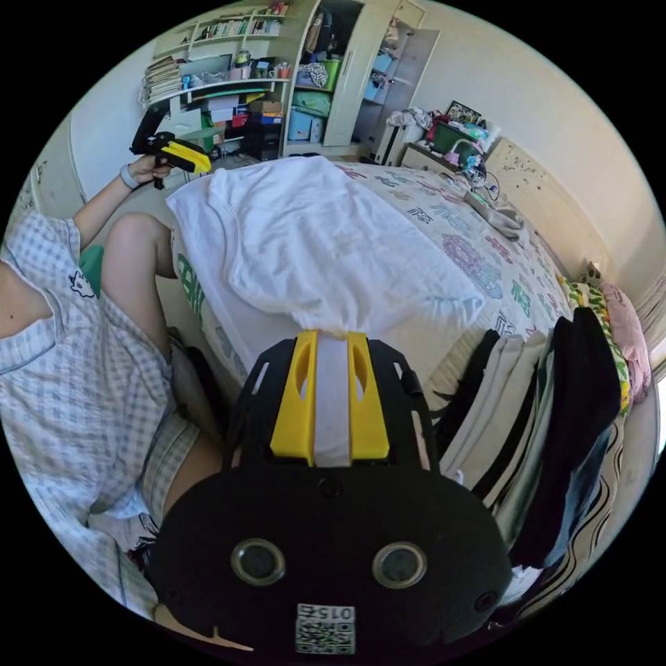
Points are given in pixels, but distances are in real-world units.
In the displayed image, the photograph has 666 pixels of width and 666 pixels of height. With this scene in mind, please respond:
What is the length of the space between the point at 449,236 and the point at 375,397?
548 millimetres

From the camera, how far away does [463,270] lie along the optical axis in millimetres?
370

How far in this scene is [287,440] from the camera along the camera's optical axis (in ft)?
0.20

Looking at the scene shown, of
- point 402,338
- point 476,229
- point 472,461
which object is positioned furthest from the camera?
point 476,229

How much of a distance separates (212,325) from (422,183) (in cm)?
96.0

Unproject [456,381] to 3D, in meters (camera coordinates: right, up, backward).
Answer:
(0.185, -0.066, -0.253)

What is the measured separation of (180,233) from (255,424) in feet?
1.40

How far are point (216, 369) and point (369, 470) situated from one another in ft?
2.47

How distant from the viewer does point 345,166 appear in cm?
53.2

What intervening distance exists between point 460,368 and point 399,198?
495 millimetres

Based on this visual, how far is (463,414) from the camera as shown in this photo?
205 mm

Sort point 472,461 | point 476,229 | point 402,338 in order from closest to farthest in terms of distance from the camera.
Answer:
1. point 472,461
2. point 402,338
3. point 476,229

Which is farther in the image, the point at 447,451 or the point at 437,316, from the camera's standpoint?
the point at 437,316

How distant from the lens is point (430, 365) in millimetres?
253

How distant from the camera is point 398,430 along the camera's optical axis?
6.4cm

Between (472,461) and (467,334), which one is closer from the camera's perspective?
(472,461)

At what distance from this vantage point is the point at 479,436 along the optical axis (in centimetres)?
16.3

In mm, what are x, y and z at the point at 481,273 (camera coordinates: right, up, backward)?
(368, 156, -384)

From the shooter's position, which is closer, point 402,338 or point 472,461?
point 472,461

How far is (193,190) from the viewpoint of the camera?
296mm

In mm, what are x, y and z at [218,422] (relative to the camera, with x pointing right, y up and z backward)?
(-352, -265, -514)

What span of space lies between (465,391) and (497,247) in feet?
2.12

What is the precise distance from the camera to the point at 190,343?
66.8 centimetres
